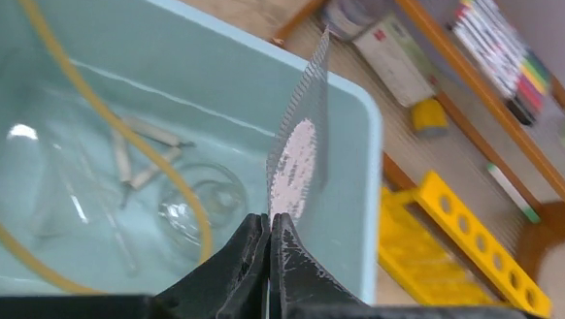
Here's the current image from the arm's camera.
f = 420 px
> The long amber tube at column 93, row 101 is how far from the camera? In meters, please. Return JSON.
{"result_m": 0.361}
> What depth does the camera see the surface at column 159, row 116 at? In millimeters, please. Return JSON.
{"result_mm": 387}
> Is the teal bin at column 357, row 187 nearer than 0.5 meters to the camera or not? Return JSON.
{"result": true}
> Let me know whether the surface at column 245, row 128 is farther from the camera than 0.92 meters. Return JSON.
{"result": false}
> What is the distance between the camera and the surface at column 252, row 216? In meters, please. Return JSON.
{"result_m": 0.136}
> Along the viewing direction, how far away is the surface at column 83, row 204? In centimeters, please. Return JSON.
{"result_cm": 34.4}
